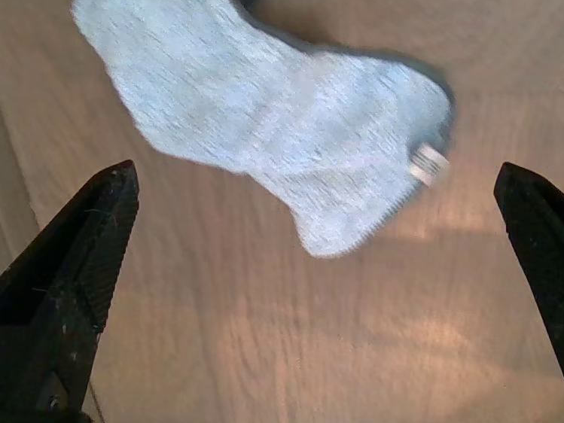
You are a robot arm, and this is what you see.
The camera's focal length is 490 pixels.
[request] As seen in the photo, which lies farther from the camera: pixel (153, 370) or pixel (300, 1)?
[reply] pixel (153, 370)
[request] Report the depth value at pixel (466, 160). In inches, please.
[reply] 12.0 inches
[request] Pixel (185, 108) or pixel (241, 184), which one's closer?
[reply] pixel (185, 108)
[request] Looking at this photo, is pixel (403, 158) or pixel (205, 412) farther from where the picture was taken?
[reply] pixel (205, 412)
